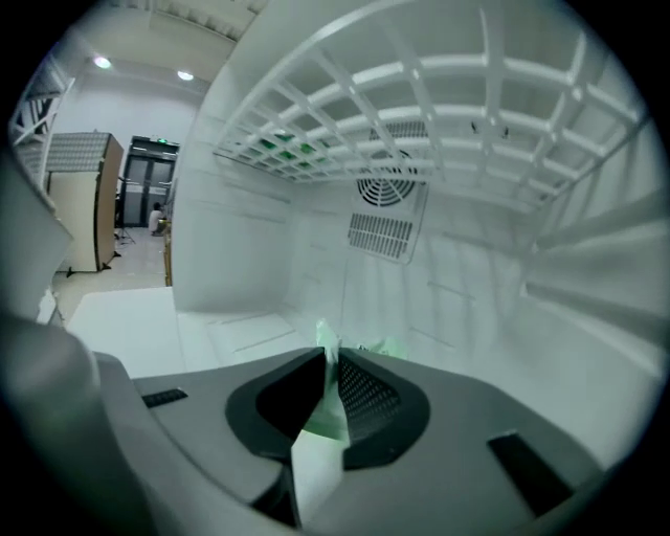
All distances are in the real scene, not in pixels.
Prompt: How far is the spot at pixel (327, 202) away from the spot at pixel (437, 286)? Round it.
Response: 20 centimetres

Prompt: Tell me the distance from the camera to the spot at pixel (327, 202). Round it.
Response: 25 centimetres

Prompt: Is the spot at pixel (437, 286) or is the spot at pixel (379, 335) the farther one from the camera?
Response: the spot at pixel (379, 335)

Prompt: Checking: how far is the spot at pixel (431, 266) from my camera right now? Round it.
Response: 16 centimetres

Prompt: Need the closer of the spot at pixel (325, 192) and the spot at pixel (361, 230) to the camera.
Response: the spot at pixel (361, 230)

